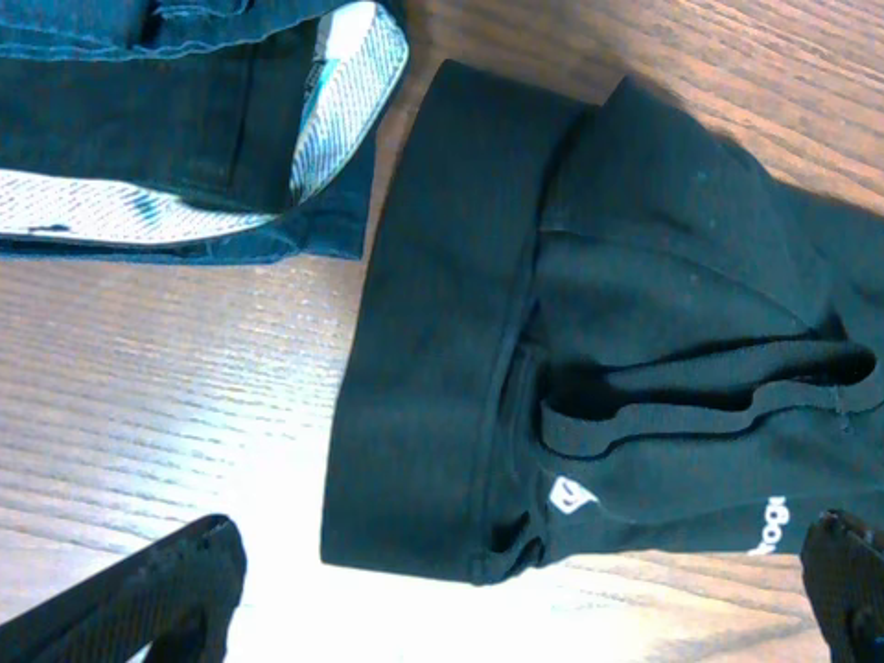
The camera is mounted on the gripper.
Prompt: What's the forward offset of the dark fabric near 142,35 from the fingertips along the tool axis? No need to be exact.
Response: 5 inches along the approach axis.

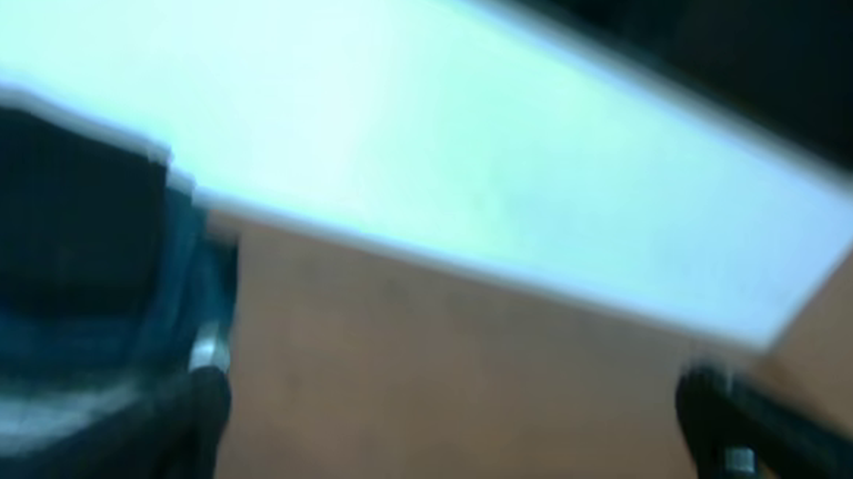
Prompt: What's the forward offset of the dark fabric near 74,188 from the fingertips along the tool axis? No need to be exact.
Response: 10 inches along the approach axis.

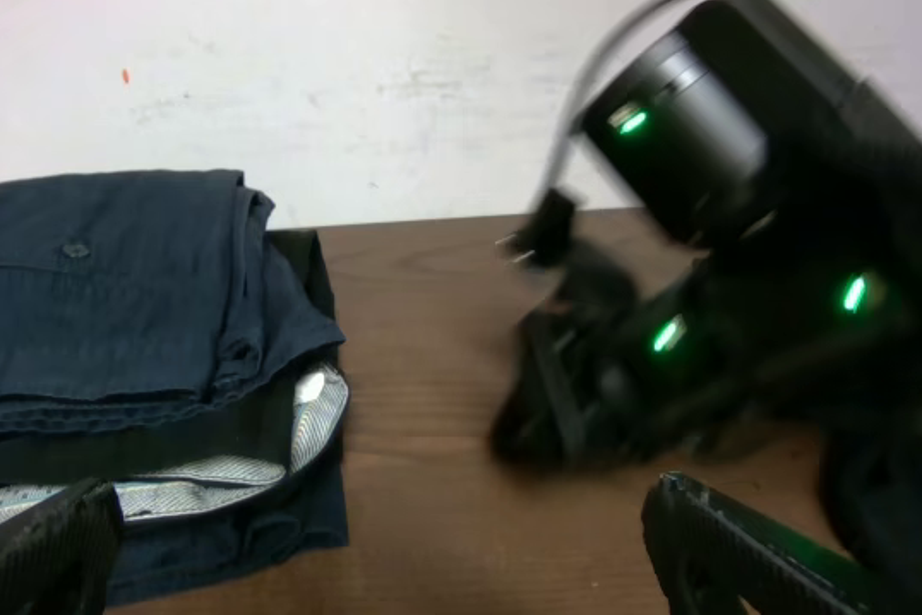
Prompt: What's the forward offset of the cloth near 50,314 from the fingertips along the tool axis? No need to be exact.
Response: 7 inches along the approach axis.

